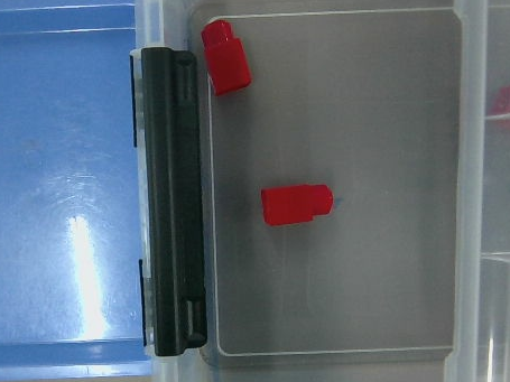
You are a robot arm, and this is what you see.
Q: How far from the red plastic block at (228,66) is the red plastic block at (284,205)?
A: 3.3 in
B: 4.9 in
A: B
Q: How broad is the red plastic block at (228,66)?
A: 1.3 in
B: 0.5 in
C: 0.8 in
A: A
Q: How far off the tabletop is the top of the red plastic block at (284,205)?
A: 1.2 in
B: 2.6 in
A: A
